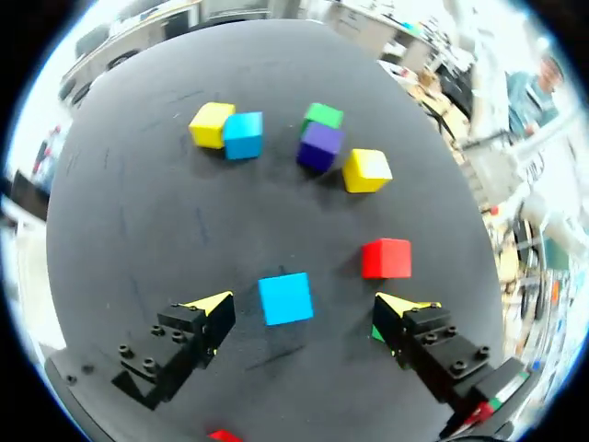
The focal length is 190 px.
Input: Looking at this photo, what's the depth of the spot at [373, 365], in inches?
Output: 5.5 inches
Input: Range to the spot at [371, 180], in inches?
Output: 6.1 inches
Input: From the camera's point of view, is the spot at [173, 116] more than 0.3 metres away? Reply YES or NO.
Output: NO
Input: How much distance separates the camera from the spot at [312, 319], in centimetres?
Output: 14.3 centimetres
